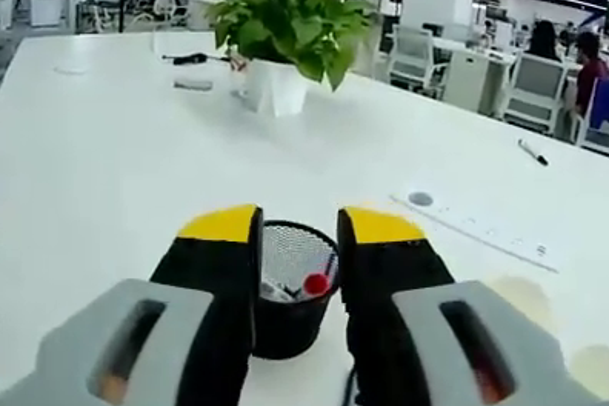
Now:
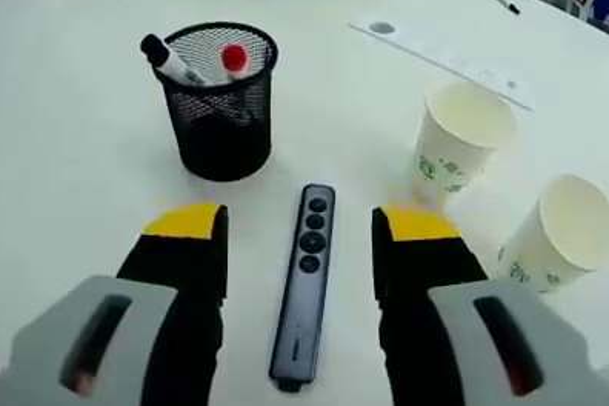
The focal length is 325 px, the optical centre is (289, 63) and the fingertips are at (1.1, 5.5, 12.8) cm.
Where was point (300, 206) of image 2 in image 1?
[347, 389]
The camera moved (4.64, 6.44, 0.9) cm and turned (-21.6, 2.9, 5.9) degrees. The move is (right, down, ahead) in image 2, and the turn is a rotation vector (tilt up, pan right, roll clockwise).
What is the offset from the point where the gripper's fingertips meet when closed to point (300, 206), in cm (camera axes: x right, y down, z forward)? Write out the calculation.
Match in image 1: (347, 389)
Lens distortion: too large to triangulate
Depth by eye ≈ 21.4 cm
Right of the camera ≈ 0.8 cm
Down from the camera ≈ 10.1 cm
Offset = (right, down, depth) − fingertips = (0.8, 10.1, 21.4) − (1.1, 5.5, 12.8) = (-0.3, 4.6, 8.6) cm
Between the fingers? no
